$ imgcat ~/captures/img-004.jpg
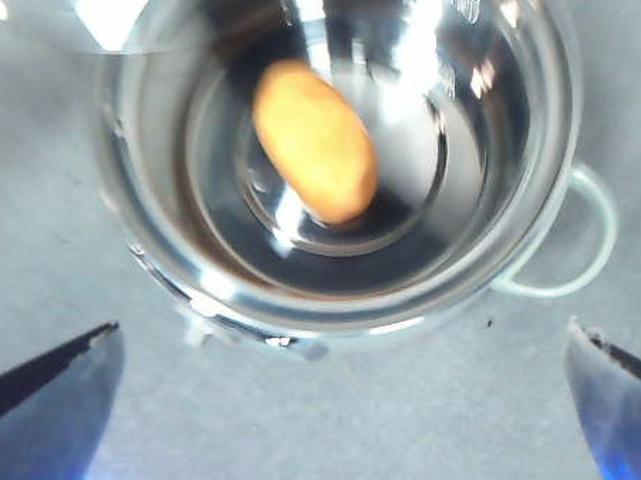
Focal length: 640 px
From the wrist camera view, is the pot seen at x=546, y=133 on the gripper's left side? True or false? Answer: false
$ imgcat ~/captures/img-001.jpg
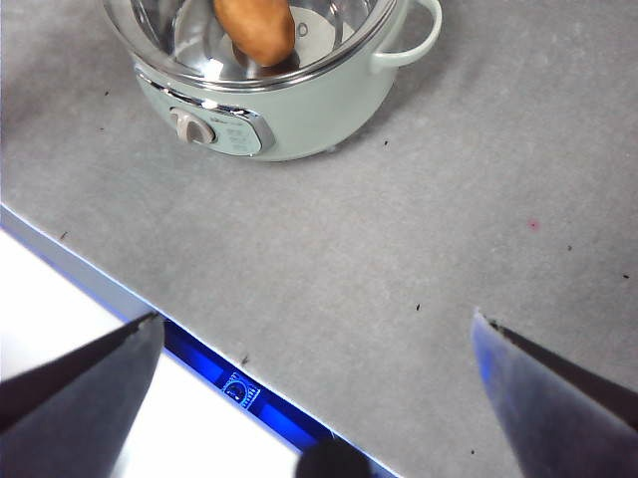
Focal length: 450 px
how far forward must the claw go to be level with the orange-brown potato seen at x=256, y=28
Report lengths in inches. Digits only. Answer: 11.6
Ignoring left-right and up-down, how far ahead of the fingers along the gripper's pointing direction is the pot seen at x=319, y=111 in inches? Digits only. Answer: 10.2
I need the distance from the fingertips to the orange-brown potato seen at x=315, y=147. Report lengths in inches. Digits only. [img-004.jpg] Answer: 8.5
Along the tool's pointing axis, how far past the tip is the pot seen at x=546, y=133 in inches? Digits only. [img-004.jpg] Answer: 7.7
